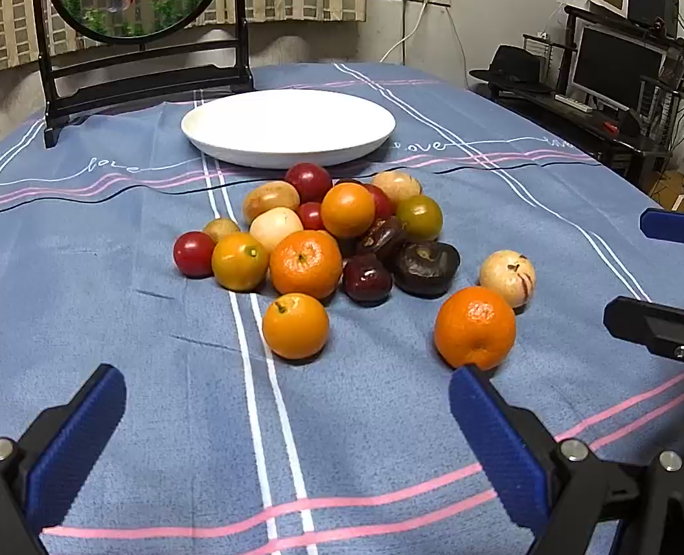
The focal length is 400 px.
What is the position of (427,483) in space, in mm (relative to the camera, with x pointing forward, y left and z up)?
(150, -39, -87)

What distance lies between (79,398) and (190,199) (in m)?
0.29

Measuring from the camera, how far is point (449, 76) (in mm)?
1397

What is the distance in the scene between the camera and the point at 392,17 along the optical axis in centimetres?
120.0

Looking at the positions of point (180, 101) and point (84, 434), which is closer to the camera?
point (84, 434)

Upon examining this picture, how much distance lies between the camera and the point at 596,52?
46.82 inches

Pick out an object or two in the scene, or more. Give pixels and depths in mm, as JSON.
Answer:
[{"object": "small smooth orange fruit", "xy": [294, 325], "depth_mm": 197}]

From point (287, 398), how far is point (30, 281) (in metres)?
0.22

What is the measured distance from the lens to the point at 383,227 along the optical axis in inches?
10.74

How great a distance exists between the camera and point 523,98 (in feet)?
4.07

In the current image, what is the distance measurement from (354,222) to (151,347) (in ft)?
0.50

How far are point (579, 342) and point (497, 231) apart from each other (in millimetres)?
132

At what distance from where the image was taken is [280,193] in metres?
0.29

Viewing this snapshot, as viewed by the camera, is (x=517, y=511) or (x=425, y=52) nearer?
(x=517, y=511)

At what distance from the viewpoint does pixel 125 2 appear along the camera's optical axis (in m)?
0.45

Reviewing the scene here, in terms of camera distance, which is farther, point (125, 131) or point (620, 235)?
point (125, 131)

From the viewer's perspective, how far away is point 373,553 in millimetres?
120

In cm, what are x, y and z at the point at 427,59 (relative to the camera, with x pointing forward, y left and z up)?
(133.4, -35.2, 81.7)
